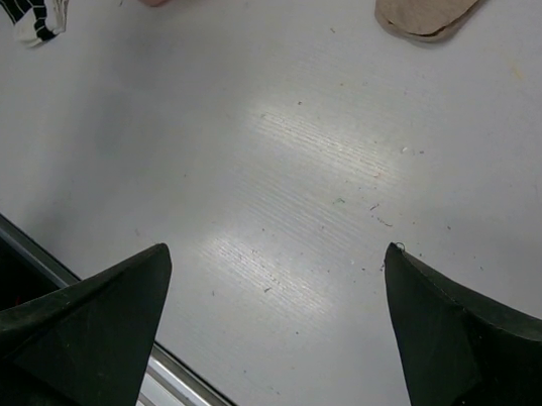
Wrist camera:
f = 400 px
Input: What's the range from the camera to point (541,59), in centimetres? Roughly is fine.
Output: Around 30 cm.
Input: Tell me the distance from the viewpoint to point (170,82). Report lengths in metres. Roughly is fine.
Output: 0.44 m.
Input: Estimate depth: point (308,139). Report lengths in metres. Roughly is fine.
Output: Estimated at 0.37 m.
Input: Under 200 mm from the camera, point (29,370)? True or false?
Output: true
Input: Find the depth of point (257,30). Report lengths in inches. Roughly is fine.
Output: Depth: 16 in.
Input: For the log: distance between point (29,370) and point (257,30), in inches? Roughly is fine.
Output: About 16 in, straight-line.
